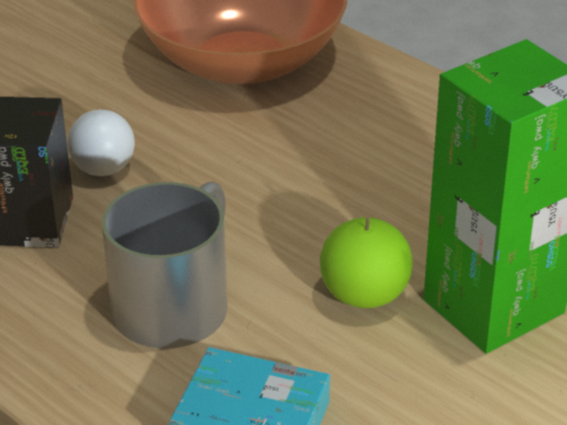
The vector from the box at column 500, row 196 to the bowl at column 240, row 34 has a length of 467 mm.
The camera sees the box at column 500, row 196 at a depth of 928 mm.
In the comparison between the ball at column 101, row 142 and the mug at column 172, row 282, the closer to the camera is the mug.
